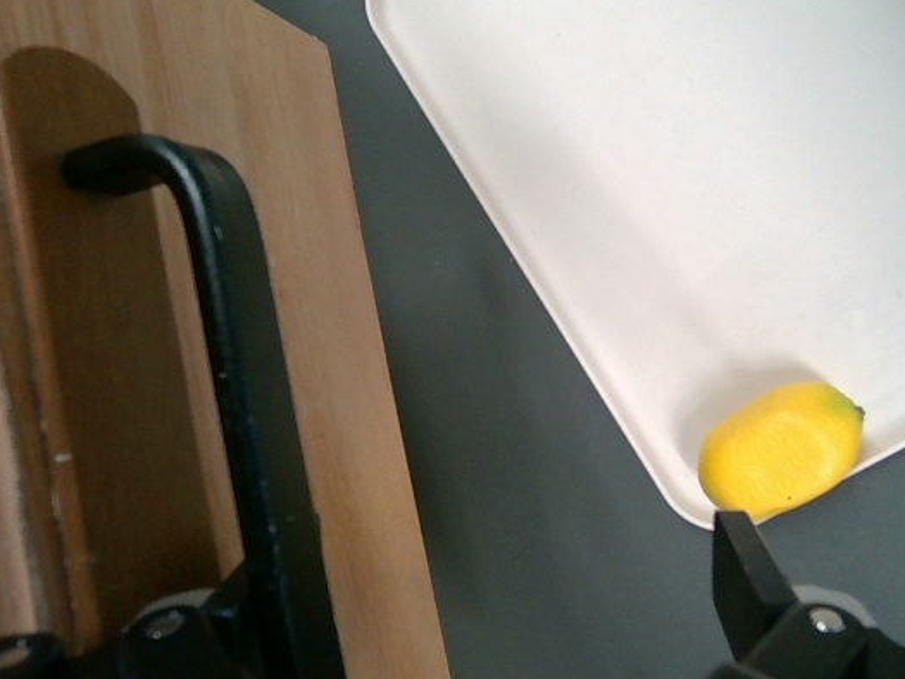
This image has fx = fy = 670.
> Would someone who claims the handle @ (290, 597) lies right of the image centre be mistaken?
Yes
> Rotate the picture 90 degrees clockwise. Does the yellow fruit @ (788, 448) end up above or below the handle?
Below
> Flicking between left and right images of a stereo camera here, which would appear to jump less: the handle or the yellow fruit @ (788, 448)?
The yellow fruit
> If a fog effect that thickens with distance were added to this image, which of the yellow fruit @ (788, 448) or the handle would look more washed out?
The yellow fruit
